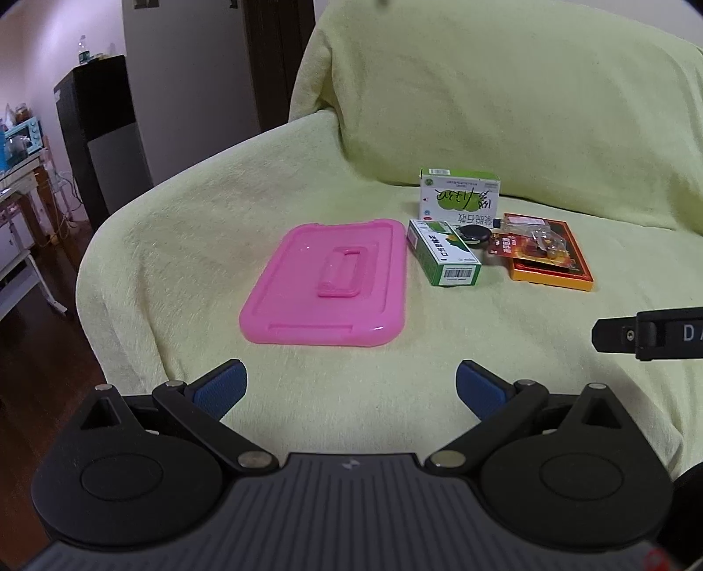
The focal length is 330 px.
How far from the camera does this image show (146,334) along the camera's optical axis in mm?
256

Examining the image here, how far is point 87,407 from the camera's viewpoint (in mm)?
67

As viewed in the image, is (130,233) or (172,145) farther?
(172,145)

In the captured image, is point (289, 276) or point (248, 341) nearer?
point (248, 341)

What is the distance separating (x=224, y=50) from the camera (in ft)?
5.133

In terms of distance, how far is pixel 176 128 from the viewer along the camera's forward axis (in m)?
1.463

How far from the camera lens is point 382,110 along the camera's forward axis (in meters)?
0.586

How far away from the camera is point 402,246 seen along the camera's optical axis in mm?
426

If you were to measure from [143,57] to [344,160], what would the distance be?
4.540 feet

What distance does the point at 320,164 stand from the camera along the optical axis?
61.1 cm

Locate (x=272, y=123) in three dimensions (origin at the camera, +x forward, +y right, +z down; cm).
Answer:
(215.0, -57.3, -117.9)

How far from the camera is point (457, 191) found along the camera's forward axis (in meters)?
0.464

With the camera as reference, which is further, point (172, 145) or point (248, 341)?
point (172, 145)

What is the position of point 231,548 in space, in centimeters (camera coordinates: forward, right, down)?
(3.5, -1.8, 3.9)

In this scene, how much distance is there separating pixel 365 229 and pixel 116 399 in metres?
0.433

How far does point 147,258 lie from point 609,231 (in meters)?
0.706

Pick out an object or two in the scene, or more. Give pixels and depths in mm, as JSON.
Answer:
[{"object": "white-and-green box", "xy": [460, 196], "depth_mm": 467}, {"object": "red-and-orange flat box", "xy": [553, 277], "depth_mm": 347}, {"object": "green medicine box", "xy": [444, 253], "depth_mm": 368}, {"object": "black cabinet", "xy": [101, 128], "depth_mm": 1048}, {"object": "pink plastic lid", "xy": [327, 286], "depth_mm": 386}, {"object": "sofa backrest", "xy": [505, 88], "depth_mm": 464}]

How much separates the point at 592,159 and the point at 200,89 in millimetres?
1924
